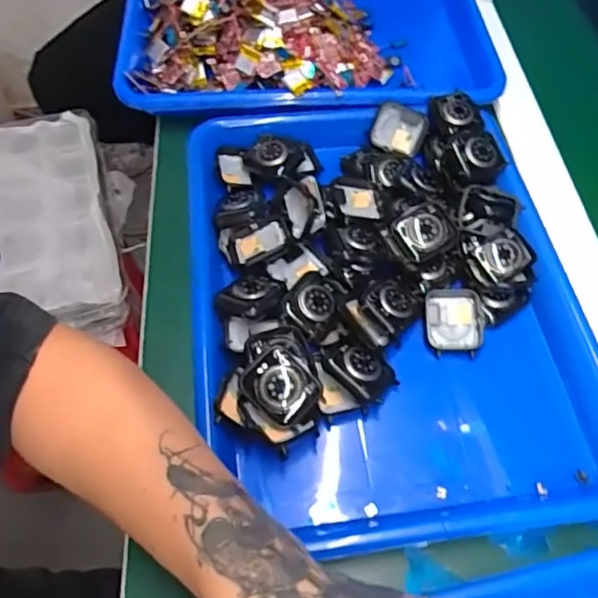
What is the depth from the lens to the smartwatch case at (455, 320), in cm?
39.4
